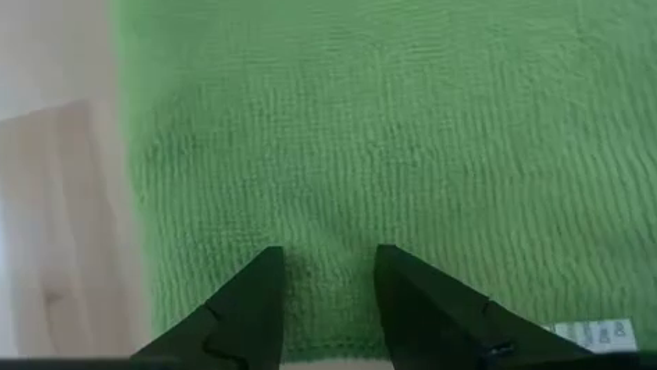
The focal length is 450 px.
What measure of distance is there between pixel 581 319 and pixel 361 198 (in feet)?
0.195

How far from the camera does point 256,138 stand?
12.2cm

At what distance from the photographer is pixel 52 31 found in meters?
0.136

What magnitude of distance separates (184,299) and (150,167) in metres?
0.039

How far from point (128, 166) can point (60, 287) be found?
0.141ft

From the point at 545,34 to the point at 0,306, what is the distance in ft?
0.580

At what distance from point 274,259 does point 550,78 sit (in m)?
0.083

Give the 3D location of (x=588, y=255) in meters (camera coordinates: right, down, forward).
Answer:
(0.062, 0.017, 0.113)

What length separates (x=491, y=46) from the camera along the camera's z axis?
12.0cm

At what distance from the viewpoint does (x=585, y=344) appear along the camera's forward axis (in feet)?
0.367

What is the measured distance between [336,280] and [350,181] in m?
0.026

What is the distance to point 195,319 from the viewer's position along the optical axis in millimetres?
66

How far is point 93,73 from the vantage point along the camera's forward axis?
0.439 feet

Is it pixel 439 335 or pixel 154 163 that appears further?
pixel 154 163

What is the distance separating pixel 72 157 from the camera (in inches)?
5.21

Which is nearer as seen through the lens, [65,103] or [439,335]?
[439,335]

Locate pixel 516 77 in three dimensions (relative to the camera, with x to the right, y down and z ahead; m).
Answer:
(0.047, -0.027, 0.118)

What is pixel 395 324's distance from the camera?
0.094 m

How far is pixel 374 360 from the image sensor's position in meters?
0.117

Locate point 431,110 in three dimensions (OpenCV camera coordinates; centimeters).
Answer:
(2.6, -1.9, 11.9)

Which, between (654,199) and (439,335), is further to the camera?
(654,199)
